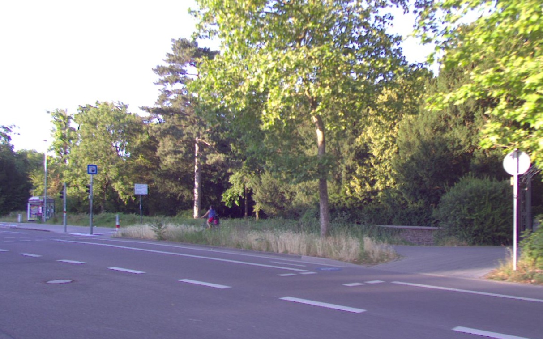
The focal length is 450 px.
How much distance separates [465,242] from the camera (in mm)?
20663

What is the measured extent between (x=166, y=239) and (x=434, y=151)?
1862 cm

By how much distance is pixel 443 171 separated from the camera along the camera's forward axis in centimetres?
2787

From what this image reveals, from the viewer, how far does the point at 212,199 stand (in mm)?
75601

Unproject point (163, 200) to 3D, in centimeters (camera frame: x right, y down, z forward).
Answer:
(-1733, 495, 7314)

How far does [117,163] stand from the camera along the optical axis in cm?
6791

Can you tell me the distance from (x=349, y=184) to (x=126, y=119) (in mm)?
39852

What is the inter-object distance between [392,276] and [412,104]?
23.4 ft

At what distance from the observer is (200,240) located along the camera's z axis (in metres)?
19.8

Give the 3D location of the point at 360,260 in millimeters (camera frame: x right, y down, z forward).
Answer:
(2813, 2788, 13778)

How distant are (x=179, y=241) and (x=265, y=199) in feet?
94.2

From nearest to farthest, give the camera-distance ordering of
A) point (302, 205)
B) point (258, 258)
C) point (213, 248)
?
point (258, 258)
point (213, 248)
point (302, 205)

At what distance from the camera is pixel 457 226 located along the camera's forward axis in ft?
70.0

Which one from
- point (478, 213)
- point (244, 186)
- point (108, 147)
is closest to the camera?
point (478, 213)

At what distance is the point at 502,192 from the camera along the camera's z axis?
2070 centimetres

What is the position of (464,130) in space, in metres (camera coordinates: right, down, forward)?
(12.21, -2.37, 27.68)

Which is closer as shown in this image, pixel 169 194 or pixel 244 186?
pixel 244 186

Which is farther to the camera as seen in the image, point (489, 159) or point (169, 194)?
point (169, 194)

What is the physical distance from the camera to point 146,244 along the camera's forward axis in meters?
20.4

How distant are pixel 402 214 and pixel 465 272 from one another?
22.5 m

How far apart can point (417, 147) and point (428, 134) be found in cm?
138

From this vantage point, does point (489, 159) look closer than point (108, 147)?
Yes

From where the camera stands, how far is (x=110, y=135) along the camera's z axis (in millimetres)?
71427
